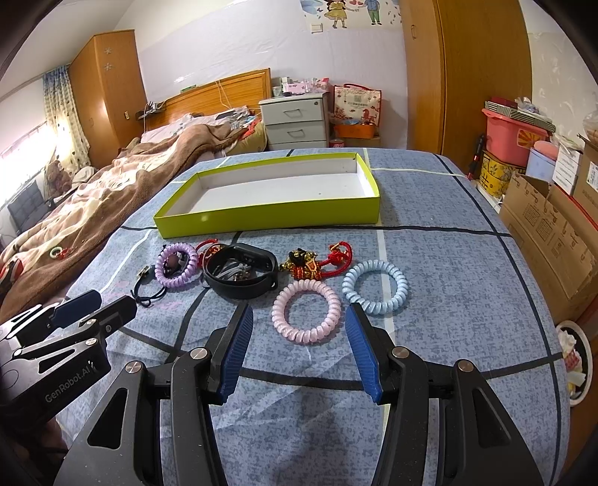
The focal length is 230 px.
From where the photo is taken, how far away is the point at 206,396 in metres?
0.061

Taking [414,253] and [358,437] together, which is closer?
[358,437]

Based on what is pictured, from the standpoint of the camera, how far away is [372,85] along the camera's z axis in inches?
52.87

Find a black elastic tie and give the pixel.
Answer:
(143, 291)

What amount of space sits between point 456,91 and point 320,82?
3.251 feet

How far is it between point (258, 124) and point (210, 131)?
1.095 feet

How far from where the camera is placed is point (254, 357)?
143mm

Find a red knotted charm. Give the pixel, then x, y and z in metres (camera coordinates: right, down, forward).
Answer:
[318, 265], at (0.018, 0.012, 0.195)

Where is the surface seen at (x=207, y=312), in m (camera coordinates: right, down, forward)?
(-0.073, 0.050, 0.172)

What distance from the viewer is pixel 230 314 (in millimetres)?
173

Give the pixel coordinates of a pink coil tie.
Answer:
(278, 314)

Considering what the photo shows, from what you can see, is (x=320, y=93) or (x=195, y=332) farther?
(x=320, y=93)

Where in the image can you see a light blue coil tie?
[400,295]

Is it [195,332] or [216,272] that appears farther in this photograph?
[216,272]

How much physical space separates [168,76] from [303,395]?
2.636m

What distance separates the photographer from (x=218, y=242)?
0.821 ft

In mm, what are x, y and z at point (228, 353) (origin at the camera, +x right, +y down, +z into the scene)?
(-25, 38, 77)

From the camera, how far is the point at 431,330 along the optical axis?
0.139 meters

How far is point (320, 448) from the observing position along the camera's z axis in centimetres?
9.3

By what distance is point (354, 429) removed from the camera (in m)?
0.099

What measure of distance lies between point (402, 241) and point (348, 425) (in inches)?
6.85

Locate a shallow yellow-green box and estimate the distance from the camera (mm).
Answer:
(268, 221), 246 mm

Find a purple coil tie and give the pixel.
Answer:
(193, 269)
